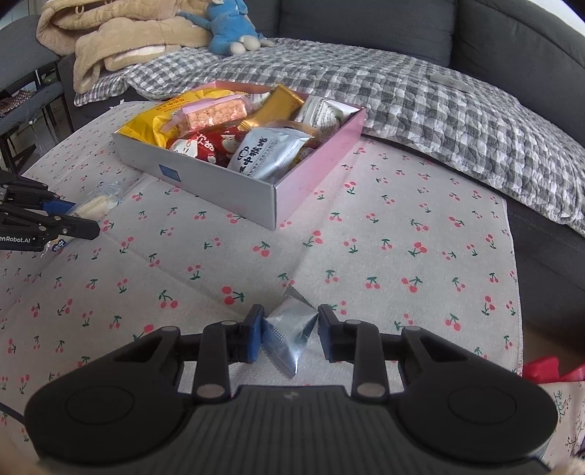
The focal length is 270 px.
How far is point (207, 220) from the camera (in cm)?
22.4
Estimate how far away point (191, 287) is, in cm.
18.1
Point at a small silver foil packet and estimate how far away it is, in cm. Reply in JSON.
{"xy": [289, 331], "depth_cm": 12.4}
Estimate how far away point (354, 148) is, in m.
0.31
